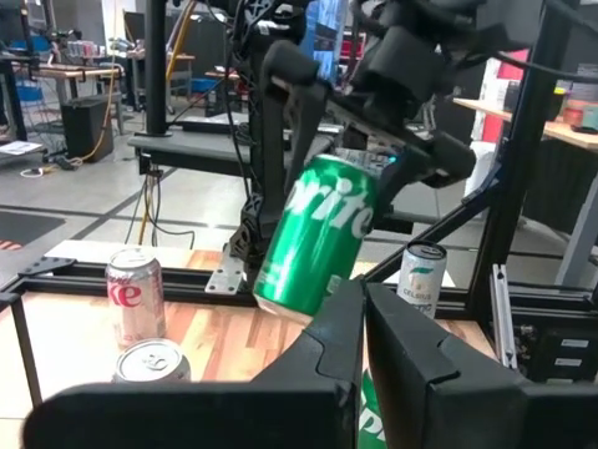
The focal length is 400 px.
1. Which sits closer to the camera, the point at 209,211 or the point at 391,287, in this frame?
point at 391,287
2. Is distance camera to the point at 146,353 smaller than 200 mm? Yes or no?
No.
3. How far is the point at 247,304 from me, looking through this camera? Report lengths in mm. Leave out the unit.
651
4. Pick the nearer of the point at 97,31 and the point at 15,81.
point at 15,81
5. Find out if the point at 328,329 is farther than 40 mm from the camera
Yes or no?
Yes.
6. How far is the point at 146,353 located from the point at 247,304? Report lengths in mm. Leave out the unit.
290
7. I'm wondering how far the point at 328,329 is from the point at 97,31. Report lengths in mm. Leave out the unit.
5567
